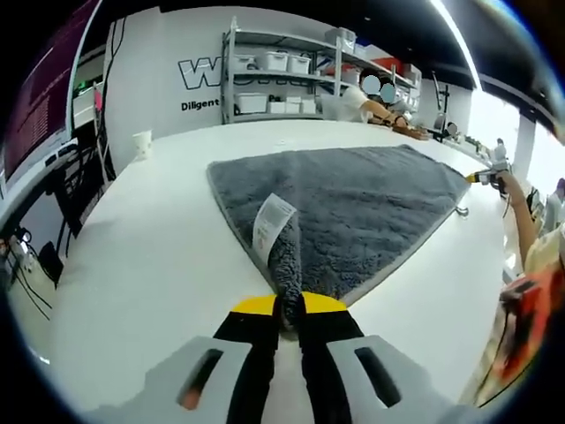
How far back from the lens is pixel (169, 350)? No need to be exact.
81 millimeters.

How far back from the lens is pixel (291, 268)? No need to be exact.
131 millimeters.

How far back from the lens is pixel (388, 117)? No need to be exact.
1189 millimeters.

How far back from the lens is pixel (152, 268)? No need to be exact.
138 millimeters.

How far back from the lens is pixel (330, 125)? No need to be exact.
952 millimeters.

How far back from the lens is pixel (245, 64)? No need to be exact.
1615 millimeters.

